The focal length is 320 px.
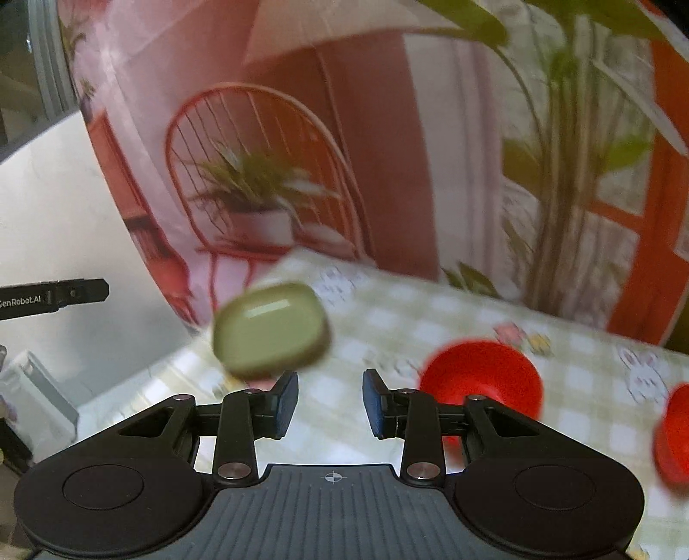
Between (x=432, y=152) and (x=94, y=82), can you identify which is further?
(x=94, y=82)

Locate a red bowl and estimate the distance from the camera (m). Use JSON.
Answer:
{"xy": [480, 375], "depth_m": 0.294}

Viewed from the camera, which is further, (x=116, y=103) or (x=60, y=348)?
(x=60, y=348)

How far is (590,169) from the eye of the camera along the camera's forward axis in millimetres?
239

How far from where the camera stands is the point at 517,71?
0.22 metres

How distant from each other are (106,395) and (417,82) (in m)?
1.48

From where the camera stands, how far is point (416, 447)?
6.5cm

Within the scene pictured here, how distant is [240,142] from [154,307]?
844mm

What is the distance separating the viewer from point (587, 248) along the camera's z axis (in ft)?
0.98

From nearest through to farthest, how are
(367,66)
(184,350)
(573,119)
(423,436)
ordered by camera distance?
(423,436)
(573,119)
(367,66)
(184,350)

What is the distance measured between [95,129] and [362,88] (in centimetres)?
72.3

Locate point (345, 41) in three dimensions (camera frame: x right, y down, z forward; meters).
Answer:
(0.019, -0.299, 0.279)

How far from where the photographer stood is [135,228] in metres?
0.78

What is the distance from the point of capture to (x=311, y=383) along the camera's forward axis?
1.155 ft

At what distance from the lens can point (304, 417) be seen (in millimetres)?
319

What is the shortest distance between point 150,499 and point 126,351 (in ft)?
4.30

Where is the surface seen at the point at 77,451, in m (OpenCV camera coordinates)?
(-0.056, 0.033, 0.050)

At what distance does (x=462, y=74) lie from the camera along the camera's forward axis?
254mm
